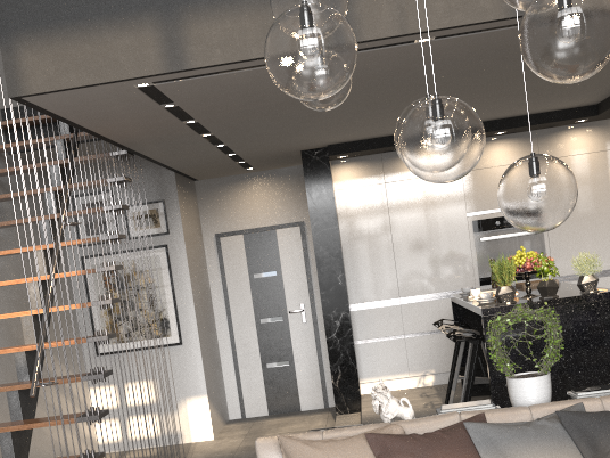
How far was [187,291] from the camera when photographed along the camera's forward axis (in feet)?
31.9

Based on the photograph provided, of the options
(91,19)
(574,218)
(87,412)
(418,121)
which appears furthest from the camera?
(574,218)

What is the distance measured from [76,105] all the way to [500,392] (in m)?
3.24

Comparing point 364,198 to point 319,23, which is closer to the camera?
point 319,23

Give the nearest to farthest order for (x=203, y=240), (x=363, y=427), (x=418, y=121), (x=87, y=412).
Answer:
(x=418, y=121), (x=363, y=427), (x=87, y=412), (x=203, y=240)

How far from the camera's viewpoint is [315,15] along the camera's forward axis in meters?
2.51

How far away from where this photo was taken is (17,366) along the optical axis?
20.8ft

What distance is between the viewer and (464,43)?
553 cm

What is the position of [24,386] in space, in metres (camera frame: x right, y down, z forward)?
(-1.75, 0.98, 6.09)

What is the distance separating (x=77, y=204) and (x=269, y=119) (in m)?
3.29

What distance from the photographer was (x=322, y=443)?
4434mm

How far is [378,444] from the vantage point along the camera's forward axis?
436 cm

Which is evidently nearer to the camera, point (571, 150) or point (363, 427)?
point (363, 427)

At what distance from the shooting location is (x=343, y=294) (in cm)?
945

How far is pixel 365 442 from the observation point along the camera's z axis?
4.41m

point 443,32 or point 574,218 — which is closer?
point 443,32

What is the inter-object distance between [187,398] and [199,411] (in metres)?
0.18

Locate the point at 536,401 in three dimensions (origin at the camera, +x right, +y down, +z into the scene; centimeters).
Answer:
(114, 84, 484)

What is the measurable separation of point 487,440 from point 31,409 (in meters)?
3.23

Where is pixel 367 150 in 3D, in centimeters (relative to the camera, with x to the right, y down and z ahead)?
(57, -70, 941)

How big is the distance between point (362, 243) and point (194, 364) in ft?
6.66

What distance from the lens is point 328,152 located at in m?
9.37

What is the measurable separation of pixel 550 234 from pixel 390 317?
171 cm
